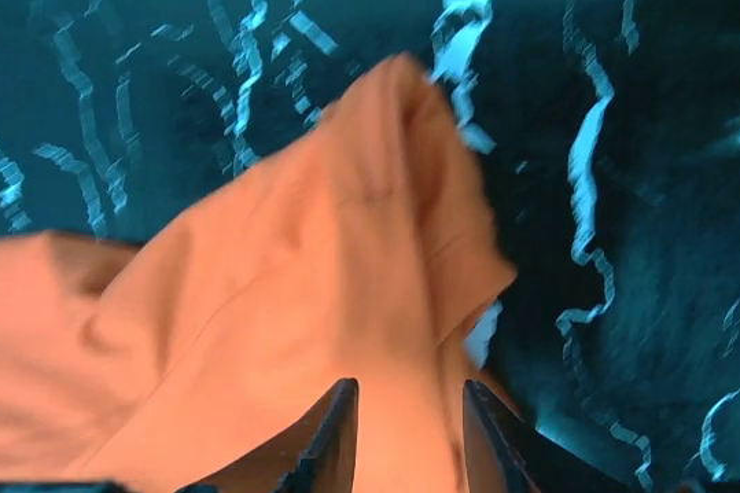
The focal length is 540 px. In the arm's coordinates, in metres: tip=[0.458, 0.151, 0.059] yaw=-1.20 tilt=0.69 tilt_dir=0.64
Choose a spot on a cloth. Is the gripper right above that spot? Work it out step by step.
Cloth: pixel (132, 365)
Going straight down, the gripper lands at: (426, 367)
Error right in the picture ~ -0.119 m
Error up in the picture ~ -0.007 m
Picture right, in the arm's axes = (cos(yaw), sin(yaw)) = (cos(-1.20), sin(-1.20)) = (0.362, -0.932)
Picture up, in the arm's axes = (-sin(yaw), cos(yaw)) = (0.932, 0.362)
Move = error right * picture right + error up * picture up = -0.119 * (0.362, -0.932) + (-0.007) * (0.932, 0.362) = (-0.050, 0.108) m
Goal = tip + move = (0.458, 0.151) + (-0.050, 0.108) = (0.408, 0.259) m
Distance to move = sqrt((-0.050)**2 + 0.108**2) = 0.119 m
Lined up (within 0.02 m)? 0.119 >= 0.02, so no
